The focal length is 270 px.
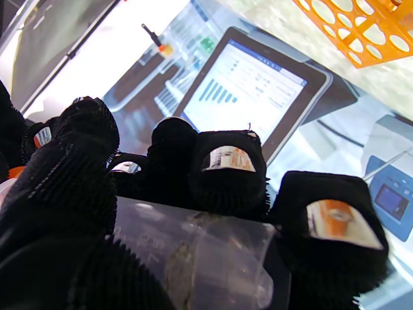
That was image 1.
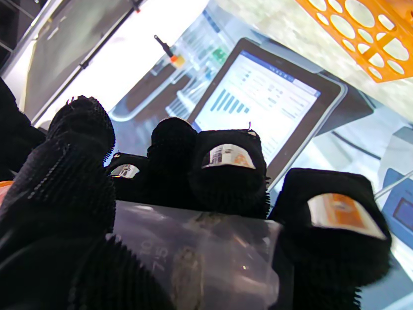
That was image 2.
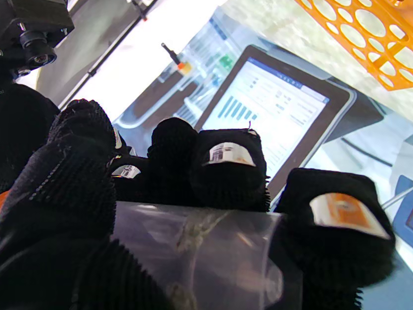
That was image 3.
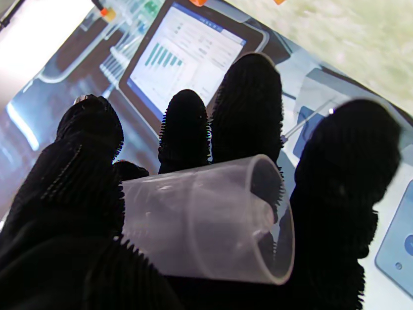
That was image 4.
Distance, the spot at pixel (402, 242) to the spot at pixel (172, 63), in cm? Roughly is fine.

67 centimeters

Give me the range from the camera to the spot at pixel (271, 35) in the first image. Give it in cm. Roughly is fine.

85 centimeters

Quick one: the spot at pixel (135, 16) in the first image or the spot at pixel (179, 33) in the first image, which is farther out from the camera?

the spot at pixel (135, 16) in the first image

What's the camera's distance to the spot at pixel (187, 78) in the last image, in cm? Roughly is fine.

77 centimeters

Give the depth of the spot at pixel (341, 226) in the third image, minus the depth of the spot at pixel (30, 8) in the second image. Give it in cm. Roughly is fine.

-356 centimeters

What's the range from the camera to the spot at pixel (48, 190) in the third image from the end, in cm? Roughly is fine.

6 centimeters

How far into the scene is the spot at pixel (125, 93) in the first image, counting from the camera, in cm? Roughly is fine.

107 centimeters

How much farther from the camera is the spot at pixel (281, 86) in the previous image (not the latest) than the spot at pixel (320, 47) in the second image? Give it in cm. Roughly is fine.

29 centimeters

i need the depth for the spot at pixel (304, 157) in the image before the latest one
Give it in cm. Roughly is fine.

70 centimeters

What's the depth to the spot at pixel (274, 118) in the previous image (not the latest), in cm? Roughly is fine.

79 centimeters

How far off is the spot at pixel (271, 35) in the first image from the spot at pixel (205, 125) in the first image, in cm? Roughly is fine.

33 centimeters

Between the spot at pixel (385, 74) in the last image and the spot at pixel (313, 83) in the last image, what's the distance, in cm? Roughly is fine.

27 centimeters

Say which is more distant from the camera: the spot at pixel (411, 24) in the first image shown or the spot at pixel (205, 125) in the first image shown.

the spot at pixel (205, 125) in the first image shown

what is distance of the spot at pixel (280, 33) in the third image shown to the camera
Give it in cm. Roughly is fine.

66 centimeters

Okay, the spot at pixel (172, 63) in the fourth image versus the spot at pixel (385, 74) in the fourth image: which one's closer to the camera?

the spot at pixel (385, 74) in the fourth image

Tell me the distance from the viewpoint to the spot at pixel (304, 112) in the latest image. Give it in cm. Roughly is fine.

63 centimeters

